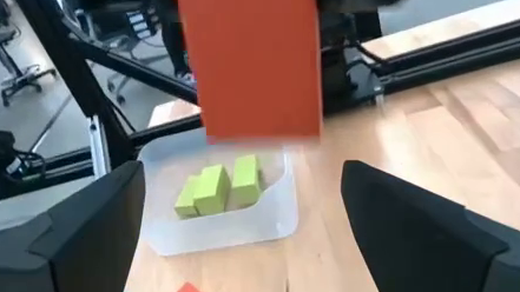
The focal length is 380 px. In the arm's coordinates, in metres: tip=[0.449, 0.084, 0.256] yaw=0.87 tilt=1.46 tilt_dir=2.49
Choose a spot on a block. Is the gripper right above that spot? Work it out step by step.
Block: pixel (244, 18)
Spot straight below the gripper: (251, 171)
Error right in the image: about 0.013 m
Error up in the image: about -0.005 m (measured in the arm's xy plane; from this camera angle, the point appears above the landing spot)
Image right, in the arm's axes = (cos(yaw), sin(yaw)) = (cos(0.87), sin(0.87)) = (0.645, 0.764)
Image up, in the arm's axes = (-sin(yaw), cos(yaw)) = (-0.764, 0.645)
Move = error right * image right + error up * image up = 0.013 * (0.645, 0.764) + (-0.005) * (-0.764, 0.645) = (0.012, 0.007) m
Goal = tip + move = (0.449, 0.084) + (0.012, 0.007) = (0.461, 0.091) m
Length of the move = sqrt(0.012^2 + 0.007^2) = 0.014 m
Lined up (within 0.02 m)? 0.014 < 0.02, so yes
